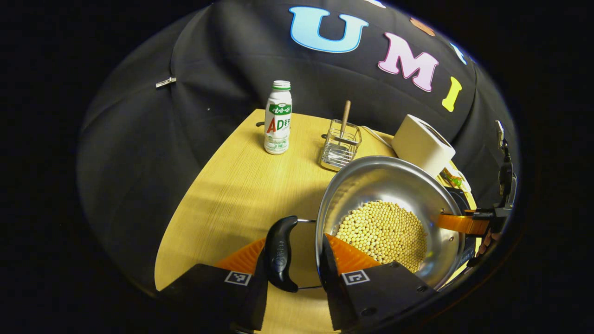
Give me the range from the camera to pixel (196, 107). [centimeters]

49.1

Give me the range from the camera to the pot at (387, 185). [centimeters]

22.2

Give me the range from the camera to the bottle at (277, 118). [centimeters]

29.5

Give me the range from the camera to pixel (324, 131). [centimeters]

52.0

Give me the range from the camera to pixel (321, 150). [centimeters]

42.5

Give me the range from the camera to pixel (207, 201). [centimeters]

23.6

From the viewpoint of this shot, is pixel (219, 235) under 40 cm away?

Yep

